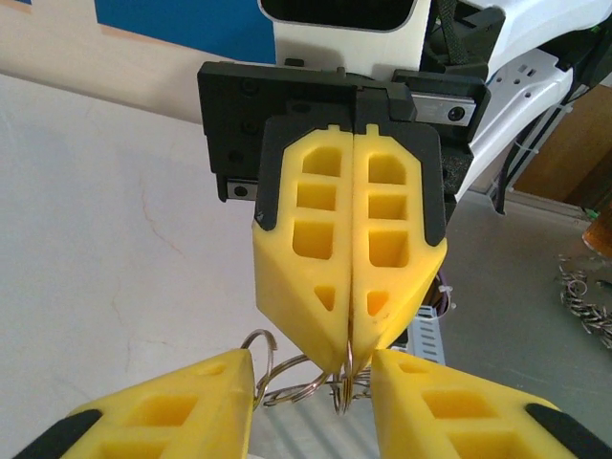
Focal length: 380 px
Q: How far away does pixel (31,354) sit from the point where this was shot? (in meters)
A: 0.361 meters
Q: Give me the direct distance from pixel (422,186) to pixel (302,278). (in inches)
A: 1.7 inches
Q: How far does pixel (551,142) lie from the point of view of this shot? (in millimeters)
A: 895 millimeters
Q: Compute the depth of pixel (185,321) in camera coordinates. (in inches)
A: 16.5 inches
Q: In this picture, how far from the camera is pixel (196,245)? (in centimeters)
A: 50.3 centimeters
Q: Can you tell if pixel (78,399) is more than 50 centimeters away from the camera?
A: no
